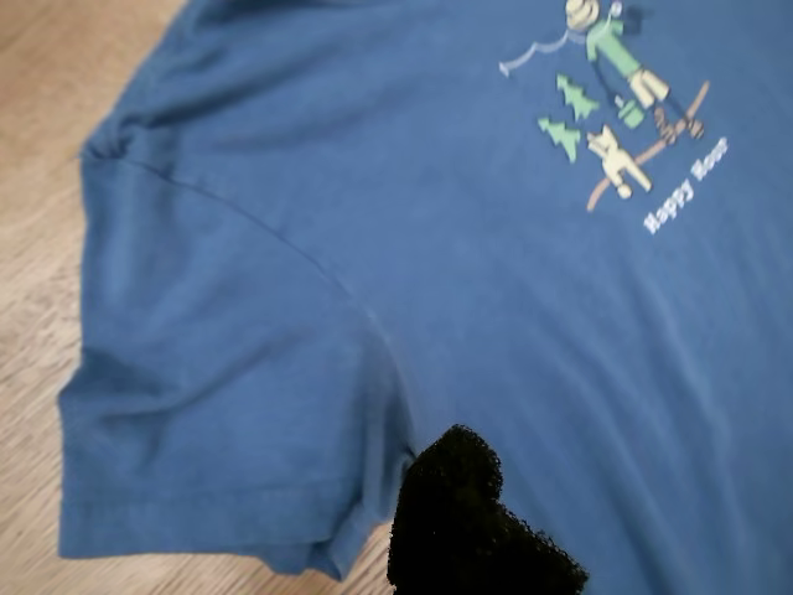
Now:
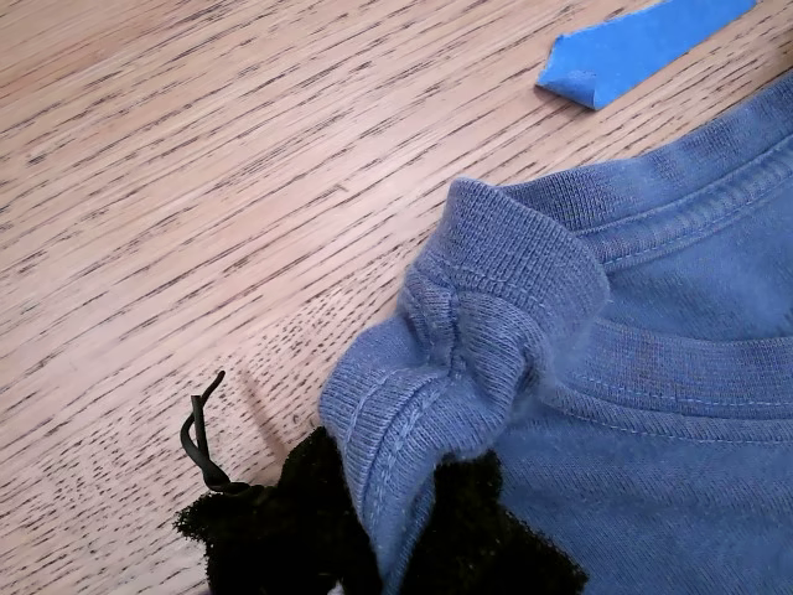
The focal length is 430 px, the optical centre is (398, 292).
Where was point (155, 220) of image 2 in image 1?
out of view
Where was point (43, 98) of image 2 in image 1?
out of view
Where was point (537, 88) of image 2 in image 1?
out of view
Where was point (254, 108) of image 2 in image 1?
out of view
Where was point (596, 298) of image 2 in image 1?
out of view
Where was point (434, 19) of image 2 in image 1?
out of view
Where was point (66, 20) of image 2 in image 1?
out of view
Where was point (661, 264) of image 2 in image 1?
out of view
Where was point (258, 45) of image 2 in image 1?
out of view
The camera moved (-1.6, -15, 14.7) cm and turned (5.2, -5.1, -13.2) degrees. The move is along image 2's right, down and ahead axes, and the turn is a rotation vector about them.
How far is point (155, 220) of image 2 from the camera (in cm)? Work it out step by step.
In image 1: out of view, so can't triangulate
Depth by eye ≈ 8.0 cm
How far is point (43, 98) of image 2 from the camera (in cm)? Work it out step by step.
In image 1: out of view, so can't triangulate
Depth by eye ≈ 8.0 cm
